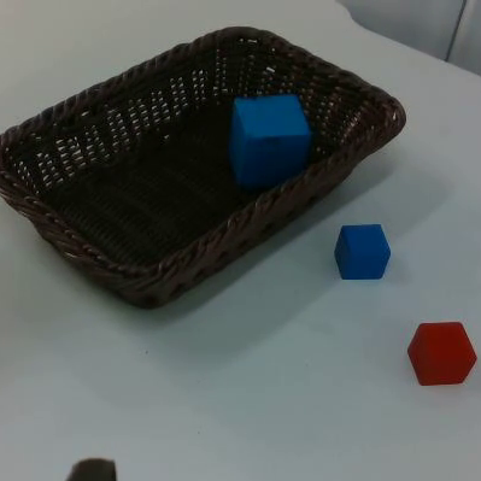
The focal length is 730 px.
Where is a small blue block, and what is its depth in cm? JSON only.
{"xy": [362, 252], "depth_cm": 52.2}
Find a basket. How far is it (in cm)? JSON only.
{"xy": [118, 174], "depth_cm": 60.5}
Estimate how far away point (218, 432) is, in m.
0.454
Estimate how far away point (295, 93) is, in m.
0.630
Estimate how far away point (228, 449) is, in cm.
44.7
